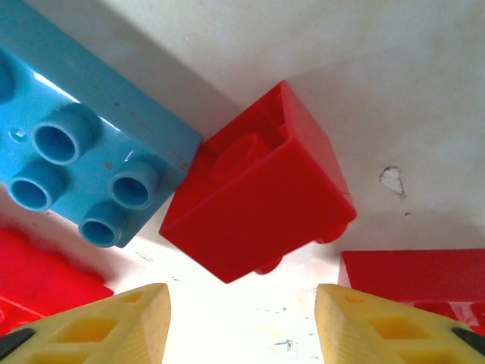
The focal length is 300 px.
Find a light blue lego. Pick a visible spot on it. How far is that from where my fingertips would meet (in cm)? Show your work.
Where the fingertips would meet: at (244, 297), depth: about 9.3 cm
Light blue lego: at (93, 152), depth: about 6.1 cm
Forward = object depth - fingertip depth = 6.1 - 9.3 = -3.2 cm
Right of the fingertips: about -3.1 cm
Down from the fingertips: about -4.2 cm
Straight-line distance = sqrt(forward^2 + right^2 + down^2) = sqrt((-3.2)^2 + (-3.1)^2 + (-4.2)^2) = 6.1 cm
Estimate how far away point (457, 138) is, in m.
0.07
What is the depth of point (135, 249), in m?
0.11
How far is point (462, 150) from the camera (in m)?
0.08
